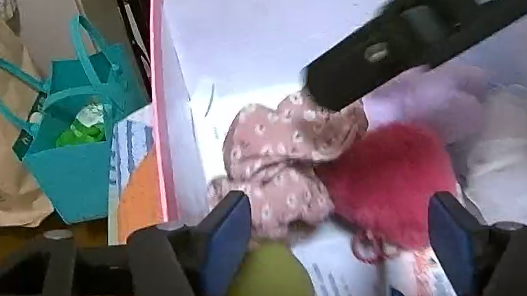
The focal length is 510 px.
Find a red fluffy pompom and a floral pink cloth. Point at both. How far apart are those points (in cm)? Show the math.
Red fluffy pompom: pixel (383, 184), depth ≈ 22.8 cm
Floral pink cloth: pixel (273, 150), depth ≈ 20.5 cm
Offset in the image plane ≈ 5.1 cm
Depth offset = 22.8 − 20.5 = 2.3 cm
Straight-line distance = √(offset in the image plane² + depth offset²) = √(5.1² + 2.3²) = 5.6 cm
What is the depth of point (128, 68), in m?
0.97
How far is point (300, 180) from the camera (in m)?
0.21
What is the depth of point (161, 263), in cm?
8.6
